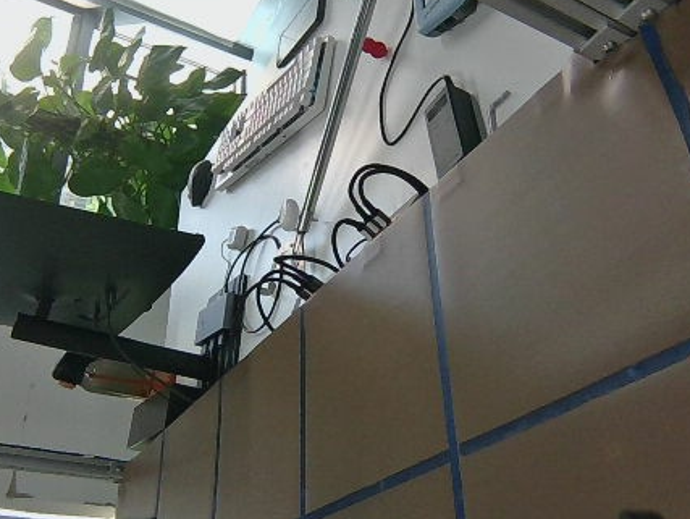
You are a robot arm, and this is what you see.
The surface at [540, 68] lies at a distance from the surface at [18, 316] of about 33.5 in.
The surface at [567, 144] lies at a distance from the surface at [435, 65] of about 14.7 in.
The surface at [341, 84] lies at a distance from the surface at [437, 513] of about 23.2 in.
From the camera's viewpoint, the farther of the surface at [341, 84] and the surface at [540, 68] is the surface at [341, 84].
